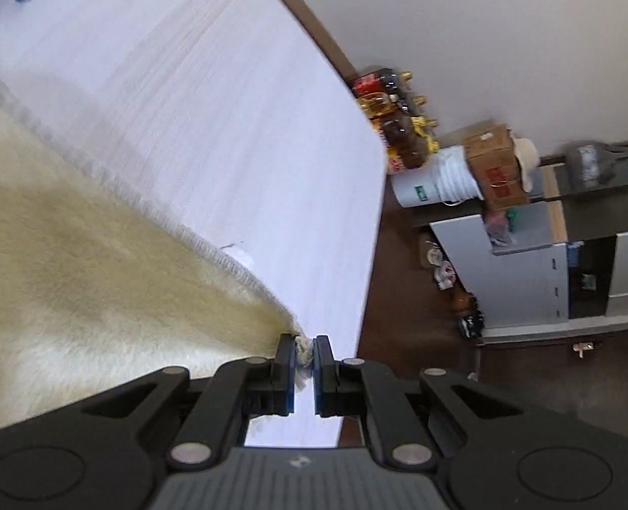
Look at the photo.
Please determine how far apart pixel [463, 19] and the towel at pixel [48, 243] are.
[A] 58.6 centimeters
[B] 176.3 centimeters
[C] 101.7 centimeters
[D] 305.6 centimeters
B
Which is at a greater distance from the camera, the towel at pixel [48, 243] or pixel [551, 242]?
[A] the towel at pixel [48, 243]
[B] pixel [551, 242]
B
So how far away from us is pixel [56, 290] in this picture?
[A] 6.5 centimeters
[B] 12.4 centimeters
B
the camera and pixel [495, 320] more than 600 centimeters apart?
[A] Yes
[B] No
B
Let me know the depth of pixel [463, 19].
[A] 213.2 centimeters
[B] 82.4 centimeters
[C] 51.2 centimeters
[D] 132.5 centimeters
D
